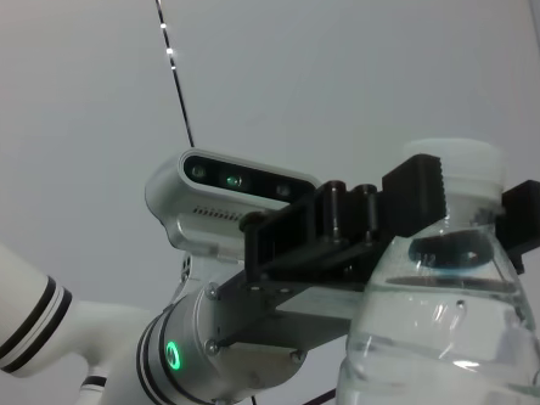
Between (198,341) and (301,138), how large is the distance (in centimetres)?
43.7

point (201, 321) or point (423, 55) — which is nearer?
point (201, 321)

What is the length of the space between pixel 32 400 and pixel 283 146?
353mm

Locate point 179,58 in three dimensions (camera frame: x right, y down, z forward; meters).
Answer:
(-0.092, -0.145, 0.743)

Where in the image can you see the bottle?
[444, 318]

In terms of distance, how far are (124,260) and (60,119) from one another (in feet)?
0.503

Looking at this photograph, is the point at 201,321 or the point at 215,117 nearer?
the point at 201,321

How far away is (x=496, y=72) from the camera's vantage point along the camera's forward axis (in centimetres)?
79.8

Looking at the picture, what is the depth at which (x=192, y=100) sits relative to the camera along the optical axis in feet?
2.452

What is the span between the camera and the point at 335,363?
0.787 m

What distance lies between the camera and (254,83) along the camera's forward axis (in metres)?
0.756

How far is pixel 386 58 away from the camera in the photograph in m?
0.778

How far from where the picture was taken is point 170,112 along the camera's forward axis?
29.33 inches

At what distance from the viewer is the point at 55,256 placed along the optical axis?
733mm

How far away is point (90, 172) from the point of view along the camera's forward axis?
0.735m

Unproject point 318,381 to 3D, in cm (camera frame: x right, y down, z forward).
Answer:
(5.1, 18.9, 78.4)
